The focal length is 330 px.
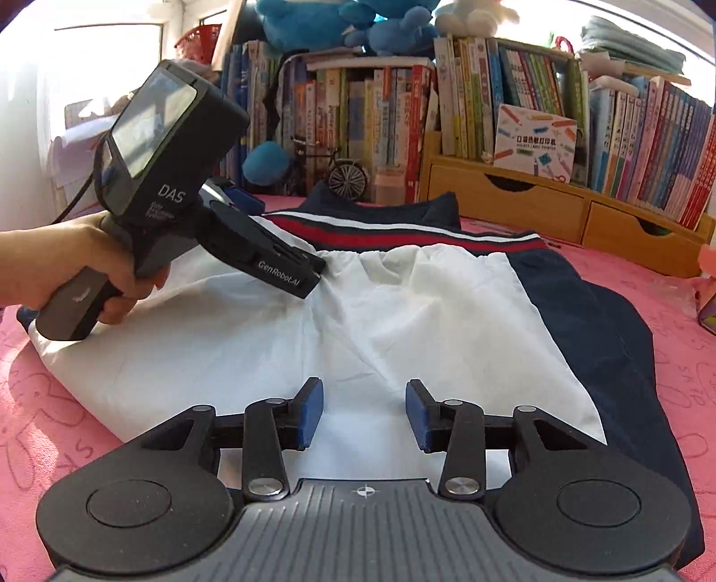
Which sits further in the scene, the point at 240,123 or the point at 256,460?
the point at 240,123

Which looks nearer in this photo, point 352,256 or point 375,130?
point 352,256

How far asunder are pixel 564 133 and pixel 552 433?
45.1 centimetres

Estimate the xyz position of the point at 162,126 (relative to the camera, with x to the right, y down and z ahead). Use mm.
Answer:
(-95, -85, 119)

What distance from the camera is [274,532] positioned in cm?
4.5

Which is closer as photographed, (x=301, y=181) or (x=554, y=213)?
(x=554, y=213)

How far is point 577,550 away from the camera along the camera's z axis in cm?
3.5

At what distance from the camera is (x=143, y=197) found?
12.6 centimetres

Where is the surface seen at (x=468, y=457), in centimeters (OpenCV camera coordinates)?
(2.2, 3.2, 6.5)

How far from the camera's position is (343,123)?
1.618ft

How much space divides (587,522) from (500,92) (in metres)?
0.552

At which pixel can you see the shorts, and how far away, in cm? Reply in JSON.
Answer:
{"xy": [403, 305], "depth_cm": 19.5}

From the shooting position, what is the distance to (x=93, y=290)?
0.157 m

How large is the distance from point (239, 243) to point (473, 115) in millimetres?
450

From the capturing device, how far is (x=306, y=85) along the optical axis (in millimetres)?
465

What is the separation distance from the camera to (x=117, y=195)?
0.124 meters

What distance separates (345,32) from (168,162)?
480mm

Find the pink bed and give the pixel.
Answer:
(54, 403)

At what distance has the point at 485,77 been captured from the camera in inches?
15.96
